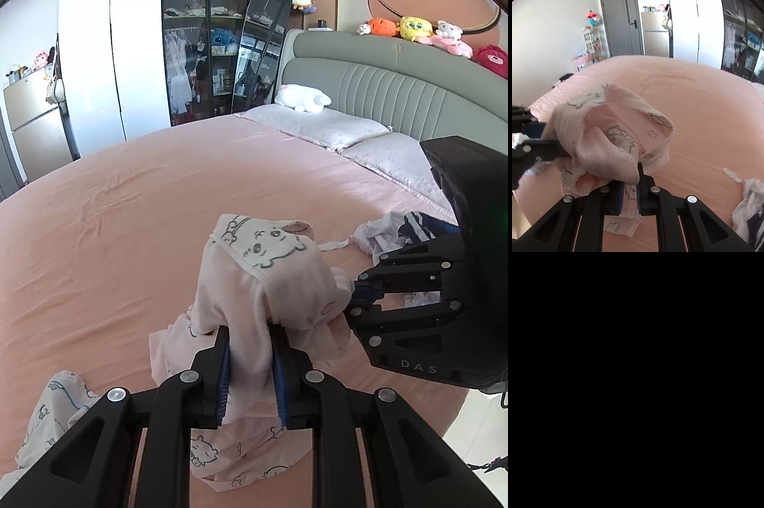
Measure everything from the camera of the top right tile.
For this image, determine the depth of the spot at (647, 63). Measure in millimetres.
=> Depth: 856 millimetres.
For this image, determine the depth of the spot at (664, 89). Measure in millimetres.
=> Depth: 499 millimetres.
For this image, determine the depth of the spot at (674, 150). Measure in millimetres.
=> Depth: 272 millimetres.
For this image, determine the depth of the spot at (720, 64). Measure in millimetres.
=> Depth: 1365 millimetres.
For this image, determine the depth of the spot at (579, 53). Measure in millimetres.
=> Depth: 1918 millimetres.
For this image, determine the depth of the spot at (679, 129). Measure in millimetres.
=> Depth: 323 millimetres.
